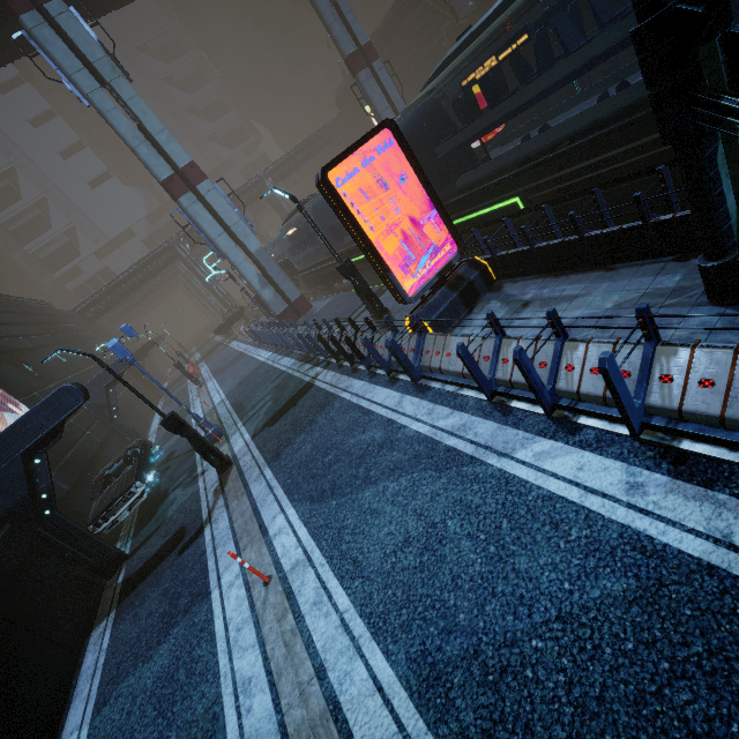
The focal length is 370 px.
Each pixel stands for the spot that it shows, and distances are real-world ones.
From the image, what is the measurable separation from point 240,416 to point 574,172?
45.6 ft

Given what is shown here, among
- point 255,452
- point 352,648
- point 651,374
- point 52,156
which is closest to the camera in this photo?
point 651,374

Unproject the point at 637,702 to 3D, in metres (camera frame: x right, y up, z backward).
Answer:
(2.12, -2.63, -2.92)

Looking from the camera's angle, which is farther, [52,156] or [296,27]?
[52,156]

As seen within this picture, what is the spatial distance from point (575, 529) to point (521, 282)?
672 centimetres

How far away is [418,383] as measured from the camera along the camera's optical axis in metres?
8.66

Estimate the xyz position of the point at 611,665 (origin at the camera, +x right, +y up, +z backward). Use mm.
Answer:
(2074, -2539, -3168)

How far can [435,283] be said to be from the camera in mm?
9680

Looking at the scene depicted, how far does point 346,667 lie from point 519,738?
2.16 meters

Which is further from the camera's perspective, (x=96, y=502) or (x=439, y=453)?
(x=96, y=502)

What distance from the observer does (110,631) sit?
8.77m

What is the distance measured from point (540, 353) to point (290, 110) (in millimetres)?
93341

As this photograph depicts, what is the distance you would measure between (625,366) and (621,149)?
501 cm

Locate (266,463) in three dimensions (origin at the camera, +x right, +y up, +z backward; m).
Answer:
(-2.93, -2.67, -10.49)

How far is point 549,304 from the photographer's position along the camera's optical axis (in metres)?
7.86

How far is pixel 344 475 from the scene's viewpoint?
7711mm

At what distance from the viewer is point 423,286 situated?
9.34 metres

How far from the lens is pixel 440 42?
32.4 m

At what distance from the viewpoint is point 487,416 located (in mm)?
6418

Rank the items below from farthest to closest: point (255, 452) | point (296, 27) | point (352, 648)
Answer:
1. point (296, 27)
2. point (255, 452)
3. point (352, 648)

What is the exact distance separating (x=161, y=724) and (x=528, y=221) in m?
12.6

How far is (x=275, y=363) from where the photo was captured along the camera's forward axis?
18953 mm
